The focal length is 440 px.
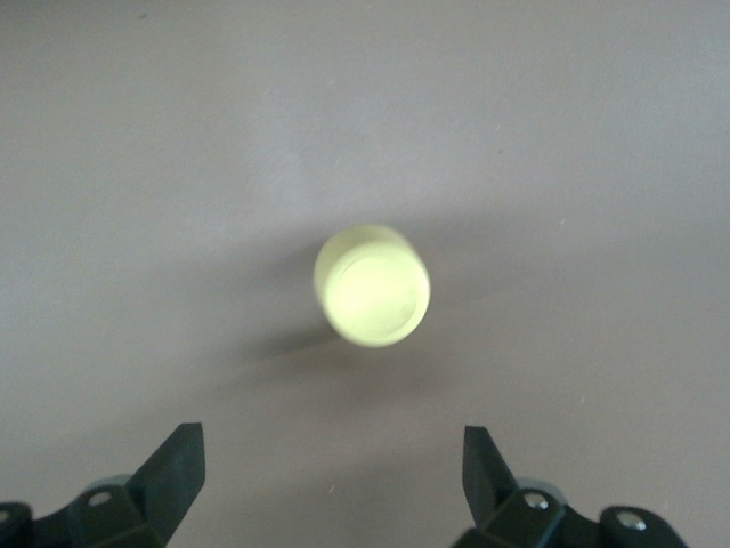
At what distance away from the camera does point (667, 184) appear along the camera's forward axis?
12.79 inches

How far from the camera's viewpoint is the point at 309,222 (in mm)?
312

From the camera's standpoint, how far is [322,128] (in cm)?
30.4

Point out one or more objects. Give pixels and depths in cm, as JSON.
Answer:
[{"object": "cup", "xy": [375, 287], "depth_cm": 23.7}]

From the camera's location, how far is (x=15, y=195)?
0.972 feet

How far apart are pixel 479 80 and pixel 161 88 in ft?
0.713

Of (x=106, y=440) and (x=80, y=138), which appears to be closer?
(x=80, y=138)

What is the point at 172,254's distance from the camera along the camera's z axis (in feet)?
1.011

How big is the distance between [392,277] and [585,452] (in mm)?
237

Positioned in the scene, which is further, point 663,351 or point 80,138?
point 663,351

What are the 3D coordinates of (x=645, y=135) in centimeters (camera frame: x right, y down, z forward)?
(20.2, -10.3, 31.9)

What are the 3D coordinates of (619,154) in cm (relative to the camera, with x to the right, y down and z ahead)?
(18.4, -8.8, 32.0)

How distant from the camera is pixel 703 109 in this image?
320 millimetres

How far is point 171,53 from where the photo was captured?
0.292 m

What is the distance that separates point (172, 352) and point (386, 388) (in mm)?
157

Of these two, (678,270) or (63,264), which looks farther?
(678,270)

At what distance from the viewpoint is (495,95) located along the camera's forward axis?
12.16 inches

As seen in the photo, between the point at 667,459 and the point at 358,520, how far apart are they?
25.2 cm
